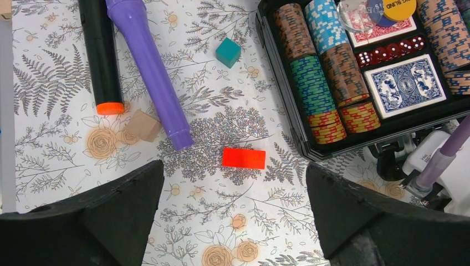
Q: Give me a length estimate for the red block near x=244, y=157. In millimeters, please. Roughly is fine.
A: Roughly 55 mm
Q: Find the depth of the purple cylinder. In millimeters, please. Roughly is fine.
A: Roughly 303 mm
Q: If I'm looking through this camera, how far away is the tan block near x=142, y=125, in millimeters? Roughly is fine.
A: Roughly 297 mm
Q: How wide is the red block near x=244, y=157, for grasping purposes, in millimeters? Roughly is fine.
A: Roughly 25 mm
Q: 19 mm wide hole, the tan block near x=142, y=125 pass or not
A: Nope
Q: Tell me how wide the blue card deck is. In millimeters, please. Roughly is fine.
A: Roughly 90 mm
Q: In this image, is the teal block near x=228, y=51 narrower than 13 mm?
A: Nope
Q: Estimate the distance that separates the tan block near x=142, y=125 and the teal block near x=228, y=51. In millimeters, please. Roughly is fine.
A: Roughly 145 mm
